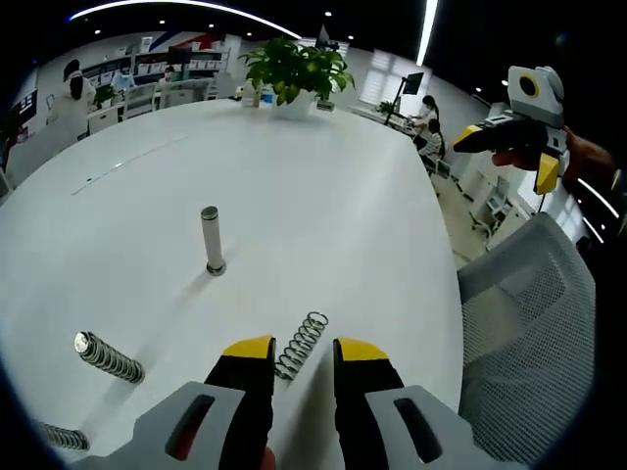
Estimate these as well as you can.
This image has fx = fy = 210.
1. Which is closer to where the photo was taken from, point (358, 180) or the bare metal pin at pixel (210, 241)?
The bare metal pin at pixel (210, 241).
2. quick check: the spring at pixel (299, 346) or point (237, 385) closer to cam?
Point (237, 385).
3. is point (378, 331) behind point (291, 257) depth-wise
No.
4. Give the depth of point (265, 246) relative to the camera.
18.8 centimetres.
